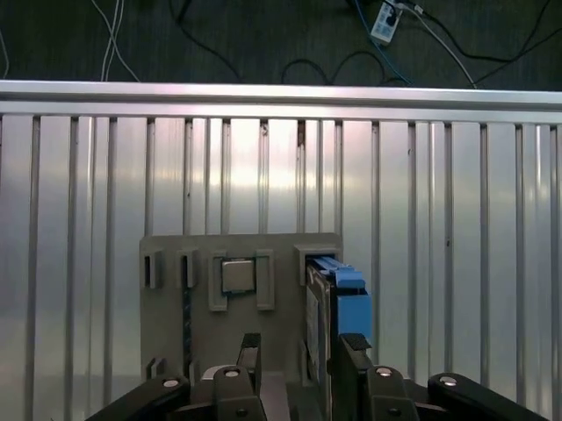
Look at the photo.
Query: How broad is the processor chip? (Unit: inches)
Result: 1.2 inches
Query: distance between the disk seen at (337,297) and the processor chip seen at (236,274)? (Unit: inches)
Result: 6.3 inches
Query: How far away does the disk sit from the point where this was shot? (Unit: inches)
Result: 8.2 inches
Query: Where along the depth axis is the processor chip, counting from the camera? (Unit: inches)
Result: 13.7 inches
